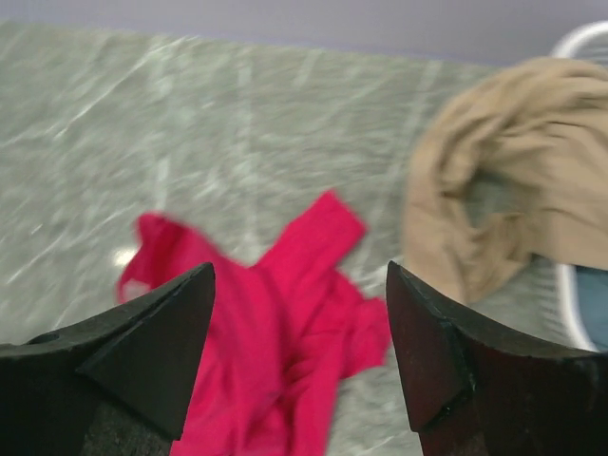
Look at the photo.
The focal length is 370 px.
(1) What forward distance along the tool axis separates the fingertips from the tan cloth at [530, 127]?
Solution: Around 0.202 meters to go.
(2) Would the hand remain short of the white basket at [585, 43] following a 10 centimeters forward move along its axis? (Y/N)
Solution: Y
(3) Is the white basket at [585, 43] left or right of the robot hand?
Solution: Right, judging by the image.
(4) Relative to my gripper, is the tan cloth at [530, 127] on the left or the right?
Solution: Going by the photo, right.
